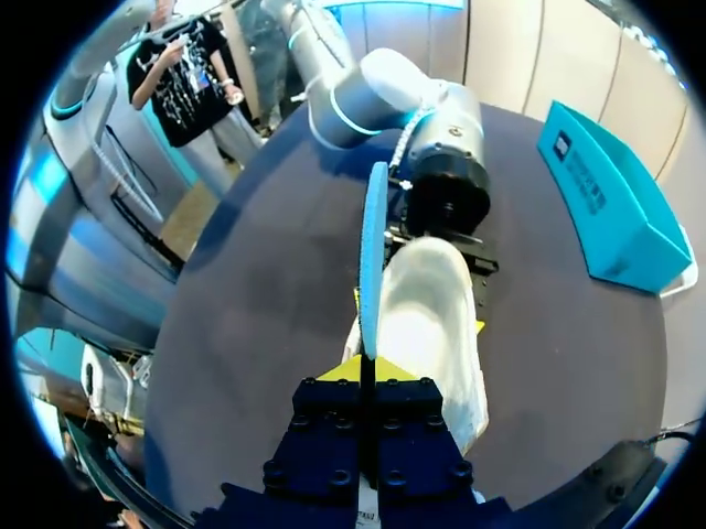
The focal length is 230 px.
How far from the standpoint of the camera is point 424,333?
0.140 meters

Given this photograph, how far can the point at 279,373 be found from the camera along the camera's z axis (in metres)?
0.218

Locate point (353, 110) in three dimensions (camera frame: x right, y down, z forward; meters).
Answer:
(-0.019, -0.202, 0.242)

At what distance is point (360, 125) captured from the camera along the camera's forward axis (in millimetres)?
262

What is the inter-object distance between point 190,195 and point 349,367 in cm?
240.0

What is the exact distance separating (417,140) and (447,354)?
231 mm

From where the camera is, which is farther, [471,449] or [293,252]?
[293,252]

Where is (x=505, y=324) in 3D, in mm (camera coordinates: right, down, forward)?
(154, 60, 224)

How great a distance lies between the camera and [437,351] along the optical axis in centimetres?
13.7

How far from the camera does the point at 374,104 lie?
225 millimetres

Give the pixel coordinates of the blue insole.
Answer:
(372, 252)

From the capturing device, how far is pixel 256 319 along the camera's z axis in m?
0.249

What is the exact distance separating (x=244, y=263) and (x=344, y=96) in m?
0.259

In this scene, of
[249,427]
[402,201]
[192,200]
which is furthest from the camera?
[192,200]

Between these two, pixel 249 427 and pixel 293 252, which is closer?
pixel 249 427

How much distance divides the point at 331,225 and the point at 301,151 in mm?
219

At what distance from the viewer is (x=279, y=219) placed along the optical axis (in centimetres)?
31.8

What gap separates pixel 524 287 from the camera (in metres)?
0.242
